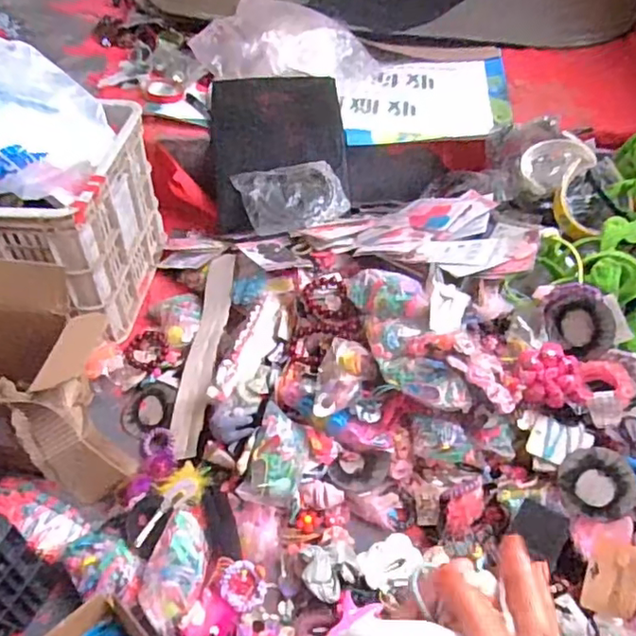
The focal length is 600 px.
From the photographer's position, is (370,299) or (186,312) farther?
(186,312)

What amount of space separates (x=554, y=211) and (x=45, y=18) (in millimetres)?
1498

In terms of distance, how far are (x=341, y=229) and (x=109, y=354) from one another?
47.9cm

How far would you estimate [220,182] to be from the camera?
124.6 cm

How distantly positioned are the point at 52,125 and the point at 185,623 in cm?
77.3

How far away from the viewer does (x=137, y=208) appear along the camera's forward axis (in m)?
1.136

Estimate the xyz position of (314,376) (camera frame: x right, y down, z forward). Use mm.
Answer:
(-5, 87, 898)

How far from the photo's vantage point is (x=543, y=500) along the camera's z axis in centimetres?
81.1

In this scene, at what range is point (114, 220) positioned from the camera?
3.340 ft

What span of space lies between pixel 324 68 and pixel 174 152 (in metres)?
0.409

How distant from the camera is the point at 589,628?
74.1cm

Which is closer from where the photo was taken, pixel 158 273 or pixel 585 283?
pixel 585 283

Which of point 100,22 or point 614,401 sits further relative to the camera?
point 100,22

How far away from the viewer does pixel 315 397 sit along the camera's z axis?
86.5 cm

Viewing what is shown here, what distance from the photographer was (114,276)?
41.04 inches

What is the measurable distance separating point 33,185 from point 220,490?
0.530m

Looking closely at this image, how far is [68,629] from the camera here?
0.668 m

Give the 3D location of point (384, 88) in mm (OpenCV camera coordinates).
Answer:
(159, -546, 1426)

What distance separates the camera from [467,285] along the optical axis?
979 millimetres

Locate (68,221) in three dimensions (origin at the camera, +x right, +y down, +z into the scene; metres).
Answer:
(-0.376, -0.145, 0.904)

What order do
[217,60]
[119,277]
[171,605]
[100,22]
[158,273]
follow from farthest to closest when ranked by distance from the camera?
[100,22]
[217,60]
[158,273]
[119,277]
[171,605]

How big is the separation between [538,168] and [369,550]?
763mm

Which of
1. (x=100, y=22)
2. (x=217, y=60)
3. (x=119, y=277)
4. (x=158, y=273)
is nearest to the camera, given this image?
(x=119, y=277)
